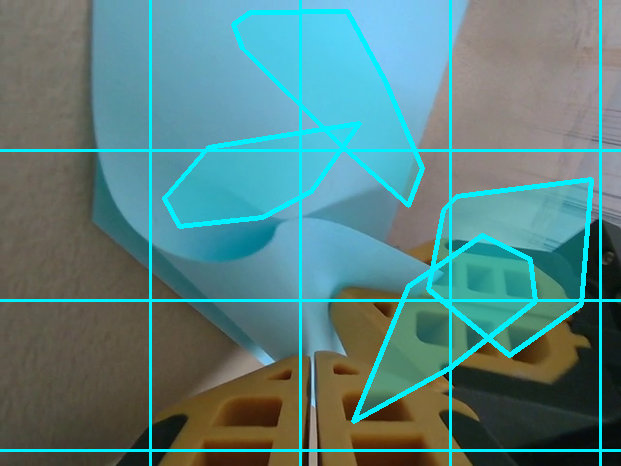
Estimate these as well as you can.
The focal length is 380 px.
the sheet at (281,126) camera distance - 79 millimetres
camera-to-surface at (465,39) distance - 126 millimetres
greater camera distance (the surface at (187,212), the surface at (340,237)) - the surface at (340,237)
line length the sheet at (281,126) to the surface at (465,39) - 86 millimetres
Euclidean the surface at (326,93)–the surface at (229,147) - 28 millimetres
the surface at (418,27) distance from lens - 102 millimetres
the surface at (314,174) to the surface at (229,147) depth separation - 23 millimetres
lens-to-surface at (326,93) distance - 85 millimetres
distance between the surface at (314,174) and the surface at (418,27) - 51 millimetres
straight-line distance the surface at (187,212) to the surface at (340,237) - 44 millimetres
